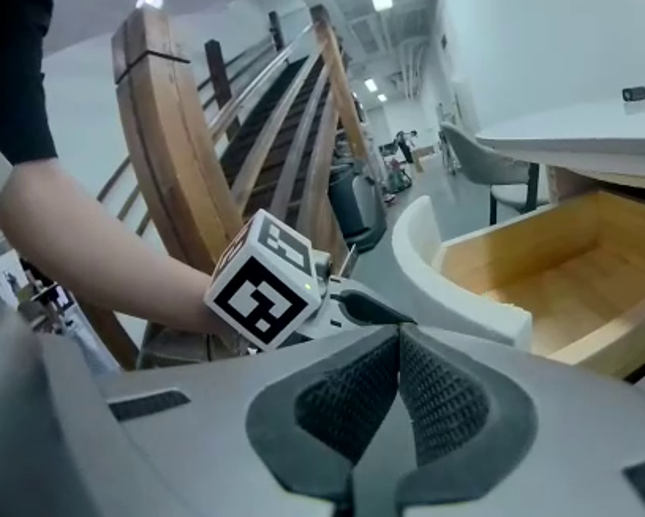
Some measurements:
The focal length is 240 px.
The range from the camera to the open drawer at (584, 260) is 231 mm.
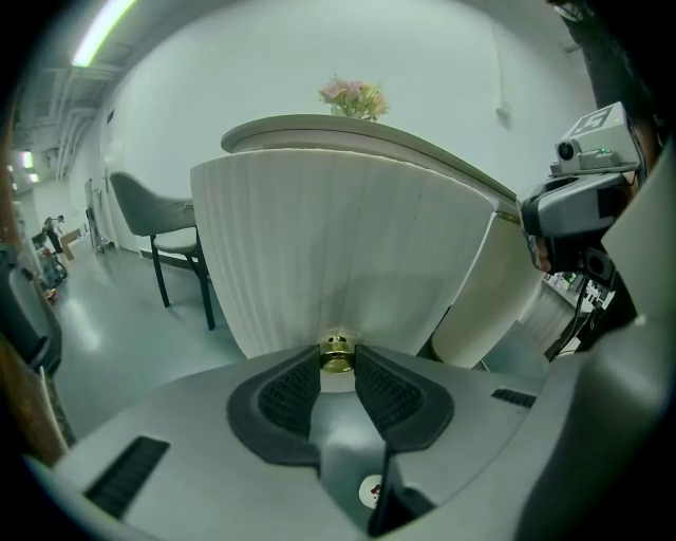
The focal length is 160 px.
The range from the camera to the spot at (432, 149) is 162 mm.
